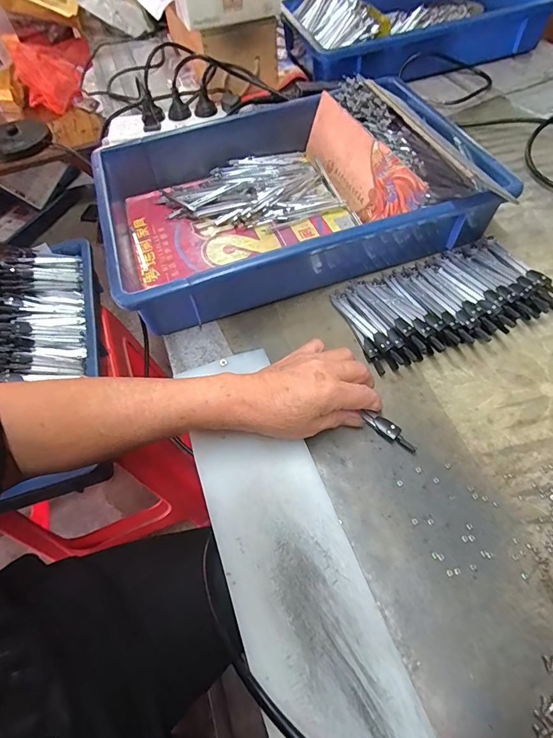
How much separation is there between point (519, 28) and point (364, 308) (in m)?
0.617

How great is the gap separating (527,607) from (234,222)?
475 millimetres

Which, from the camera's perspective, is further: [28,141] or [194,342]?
[28,141]

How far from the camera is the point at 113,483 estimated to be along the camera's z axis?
0.959 m

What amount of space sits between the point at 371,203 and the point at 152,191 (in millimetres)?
297

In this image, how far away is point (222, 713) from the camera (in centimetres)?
65.4

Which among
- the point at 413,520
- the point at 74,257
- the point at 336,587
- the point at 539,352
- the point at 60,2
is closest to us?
the point at 336,587

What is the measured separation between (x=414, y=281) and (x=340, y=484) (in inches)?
9.02

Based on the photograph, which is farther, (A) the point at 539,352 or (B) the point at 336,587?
(A) the point at 539,352

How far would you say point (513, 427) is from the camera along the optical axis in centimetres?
34.3

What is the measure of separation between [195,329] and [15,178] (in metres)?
1.536

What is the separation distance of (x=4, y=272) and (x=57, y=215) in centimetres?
111.3

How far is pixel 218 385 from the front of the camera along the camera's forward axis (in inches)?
12.11

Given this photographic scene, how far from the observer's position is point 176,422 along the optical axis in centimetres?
30.2

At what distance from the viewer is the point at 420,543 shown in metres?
0.297

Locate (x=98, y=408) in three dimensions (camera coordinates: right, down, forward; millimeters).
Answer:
(-132, 29, 291)

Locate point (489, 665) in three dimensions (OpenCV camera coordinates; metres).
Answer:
(0.139, 0.193, 0.255)

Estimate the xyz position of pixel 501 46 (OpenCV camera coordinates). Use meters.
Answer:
(0.375, -0.539, 0.655)

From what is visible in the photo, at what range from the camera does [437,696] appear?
248 millimetres

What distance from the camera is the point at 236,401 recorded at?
302mm

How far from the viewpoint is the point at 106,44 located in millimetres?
832

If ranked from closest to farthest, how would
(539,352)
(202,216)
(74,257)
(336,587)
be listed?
(336,587), (539,352), (202,216), (74,257)

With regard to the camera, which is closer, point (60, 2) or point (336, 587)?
point (336, 587)
